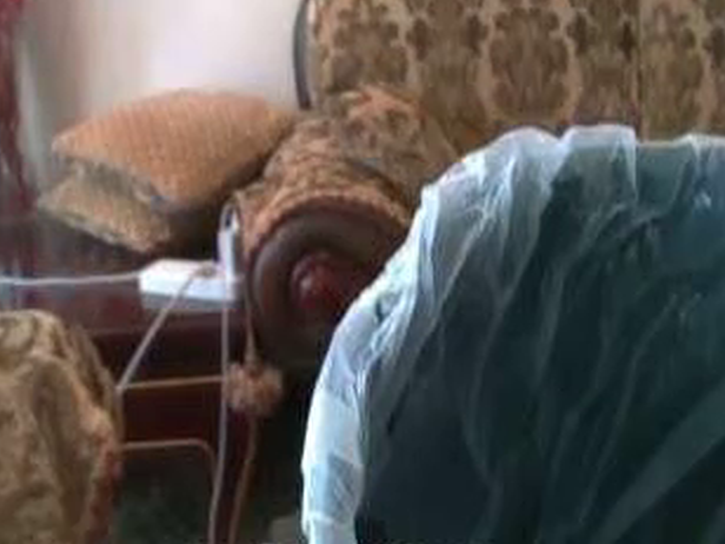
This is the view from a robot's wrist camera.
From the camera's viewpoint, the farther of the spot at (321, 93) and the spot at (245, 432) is the spot at (321, 93).
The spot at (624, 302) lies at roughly 0.26 m from the camera.
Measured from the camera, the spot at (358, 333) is 0.21 m away.
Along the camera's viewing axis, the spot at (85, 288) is 1.41 m out.
